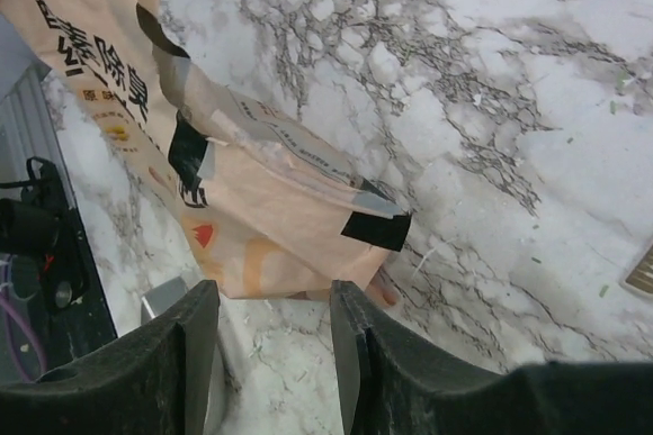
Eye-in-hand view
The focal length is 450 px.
the bag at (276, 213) along-axis offset from the jaw tips:
2 inches
